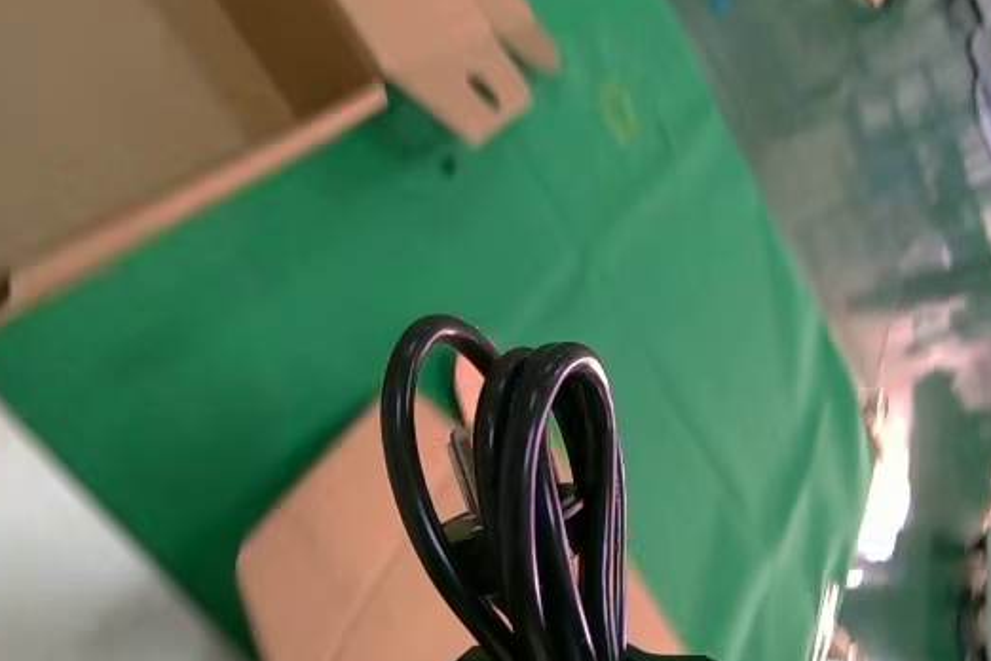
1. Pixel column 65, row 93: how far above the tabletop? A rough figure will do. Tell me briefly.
It's 0 centimetres up.
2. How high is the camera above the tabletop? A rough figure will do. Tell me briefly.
It's 28 centimetres up.
